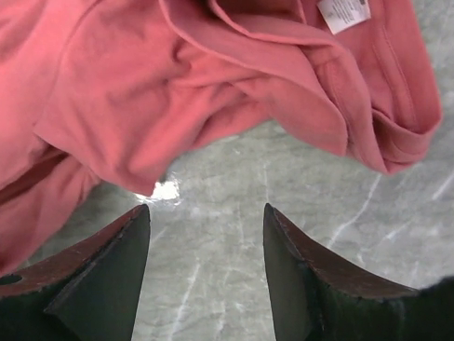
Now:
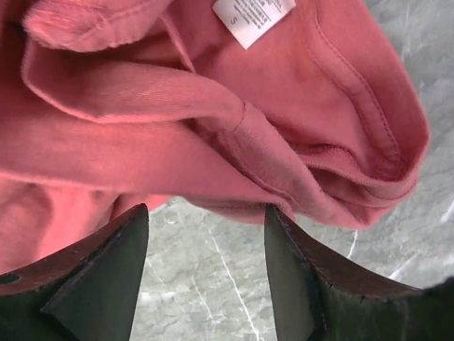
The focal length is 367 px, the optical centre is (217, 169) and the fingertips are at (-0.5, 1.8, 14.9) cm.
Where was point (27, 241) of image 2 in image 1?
[149, 122]
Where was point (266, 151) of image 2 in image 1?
[351, 79]
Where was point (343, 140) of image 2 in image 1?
[384, 109]
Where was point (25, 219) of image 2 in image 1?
[154, 105]
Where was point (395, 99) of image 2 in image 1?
[423, 90]
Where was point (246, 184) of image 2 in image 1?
[329, 102]
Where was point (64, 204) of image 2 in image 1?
[181, 104]
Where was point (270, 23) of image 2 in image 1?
[353, 22]
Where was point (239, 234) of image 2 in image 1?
[286, 173]
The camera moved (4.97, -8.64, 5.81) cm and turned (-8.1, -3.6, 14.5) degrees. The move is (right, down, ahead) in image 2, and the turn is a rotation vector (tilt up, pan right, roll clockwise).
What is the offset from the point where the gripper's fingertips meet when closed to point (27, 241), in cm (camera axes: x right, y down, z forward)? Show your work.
Same point in image 1: (149, 122)
Lens distortion: small
With the camera's turn undone = (149, 122) rotated by (8.1, 3.6, -14.5) degrees = (155, 85)
Parallax in y = 85 − 241 = -156 px
Pixels from centre = 85 − 169 = -84 px
Depth = (focal length × move down − pixels from centre × move ahead) ÷ parallax = (367 × (-8.64) − (-84) × 5.81) ÷ (-156) = (-3170.88 − (-488.04)) ÷ (-156) = -2682.84 ÷ (-156) = 17.2 cm
Right of the camera = (x − centre x) × depth ÷ focal length = (27 − 217) × 17.2 ÷ 367 = -8.9 cm
Down from the camera = (y − centre y) × depth ÷ focal length = (241 − 169) × 17.2 ÷ 367 = 3.4 cm
From the fingertips = (right, down, depth) − fingertips = (-8.9, 3.4, 17.2) − (-0.5, 1.8, 14.9) = (-8.4, 1.6, 2.3) cm
Would closing now pinch that exact spot? no
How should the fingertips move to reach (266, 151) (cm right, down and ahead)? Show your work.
Same point in image 1: (351, 79)
Lens distortion: small
With the camera's turn undone = (351, 79) rotated by (8.1, 3.6, -14.5) degrees = (350, -18)
Parallax in y = -18 − 151 = -169 px
Pixels from centre = -18 − 169 = -187 px
Depth = (focal length × move down − pixels from centre × move ahead) ÷ parallax = (367 × (-8.64) − (-187) × 5.81) ÷ (-169) = (-3170.88 − (-1086.47)) ÷ (-169) = -2084.41 ÷ (-169) = 12.3 cm
Right of the camera = (x − centre x) × depth ÷ focal length = (266 − 217) × 12.3 ÷ 367 = 1.6 cm
Down from the camera = (y − centre y) × depth ÷ focal length = (151 − 169) × 12.3 ÷ 367 = -0.6 cm
From the fingertips = (right, down, depth) − fingertips = (1.6, -0.6, 12.3) − (-0.5, 1.8, 14.9) = (2.1, -2.4, -2.6) cm
Would closing now pinch that exact spot? no
